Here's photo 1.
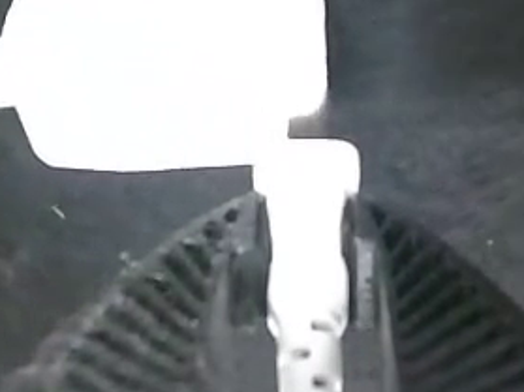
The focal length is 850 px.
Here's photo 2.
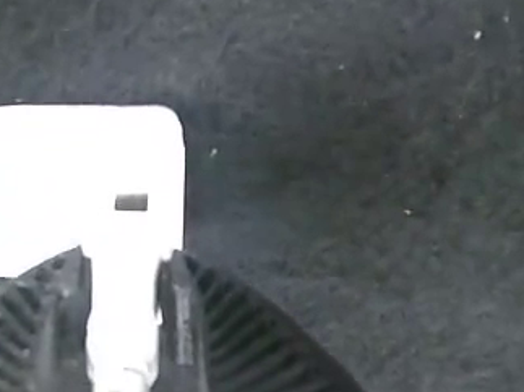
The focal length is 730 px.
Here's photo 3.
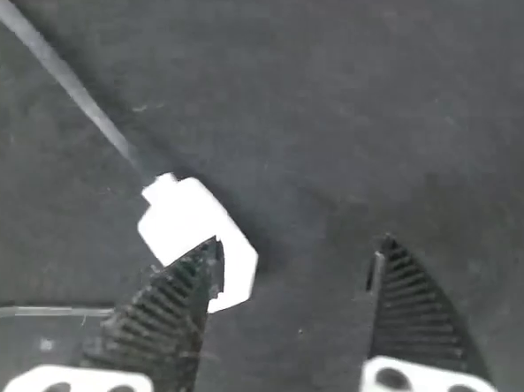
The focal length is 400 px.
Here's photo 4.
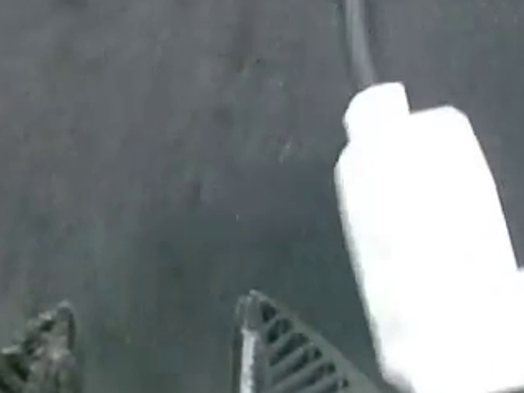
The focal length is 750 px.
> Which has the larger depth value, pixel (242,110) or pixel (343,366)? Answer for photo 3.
pixel (343,366)
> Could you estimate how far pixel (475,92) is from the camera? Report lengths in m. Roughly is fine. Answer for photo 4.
0.17
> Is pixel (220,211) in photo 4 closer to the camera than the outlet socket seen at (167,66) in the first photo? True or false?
false
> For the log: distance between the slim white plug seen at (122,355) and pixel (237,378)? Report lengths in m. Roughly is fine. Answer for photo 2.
0.03
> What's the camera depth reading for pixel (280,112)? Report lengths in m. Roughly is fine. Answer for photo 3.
0.16
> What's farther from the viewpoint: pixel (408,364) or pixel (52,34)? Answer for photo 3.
pixel (52,34)
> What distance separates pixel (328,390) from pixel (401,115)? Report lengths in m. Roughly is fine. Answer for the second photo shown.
0.06
